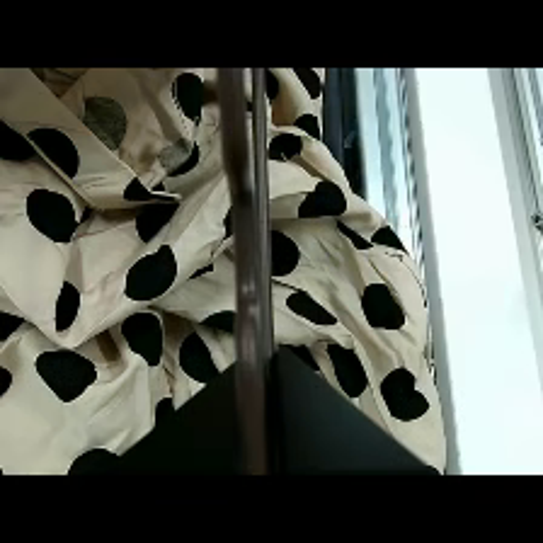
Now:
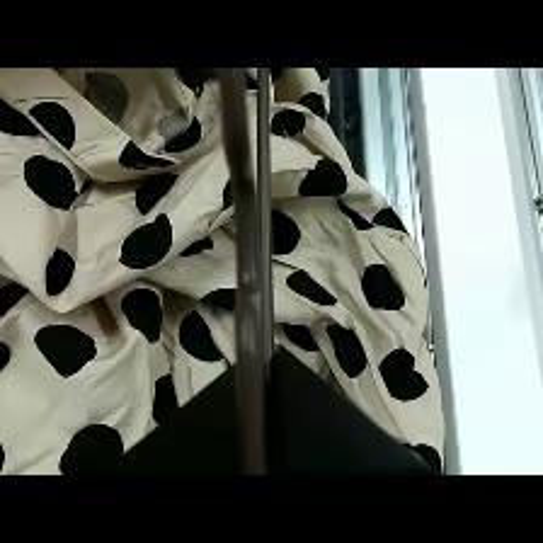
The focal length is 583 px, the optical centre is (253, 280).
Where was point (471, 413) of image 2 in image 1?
[473, 431]
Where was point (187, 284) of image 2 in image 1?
[188, 308]
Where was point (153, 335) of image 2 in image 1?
[154, 359]
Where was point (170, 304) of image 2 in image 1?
[170, 327]
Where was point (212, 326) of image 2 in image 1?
[212, 347]
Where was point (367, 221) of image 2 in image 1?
[366, 241]
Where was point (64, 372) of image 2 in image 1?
[64, 396]
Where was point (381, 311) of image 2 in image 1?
[381, 330]
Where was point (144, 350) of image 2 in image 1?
[144, 374]
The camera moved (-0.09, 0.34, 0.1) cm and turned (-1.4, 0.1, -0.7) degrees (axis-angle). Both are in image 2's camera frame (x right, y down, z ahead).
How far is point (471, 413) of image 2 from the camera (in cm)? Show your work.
Match in image 1: (473, 431)
Lens distortion: small
With the camera's turn undone = (473, 431) rotated by (1.4, -0.1, 0.7) degrees = (469, 418)
Shift in y = 418 − 413 = 5 px, too small to triangulate
Depth ≈ 32.2 cm
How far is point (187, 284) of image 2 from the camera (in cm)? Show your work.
Match in image 1: (188, 308)
Lens distortion: small
With the camera's turn undone = (188, 308) rotated by (1.4, -0.1, 0.7) degrees = (187, 293)
Shift in y = 293 − 284 = 9 px, too small to triangulate
Depth ≈ 26.2 cm
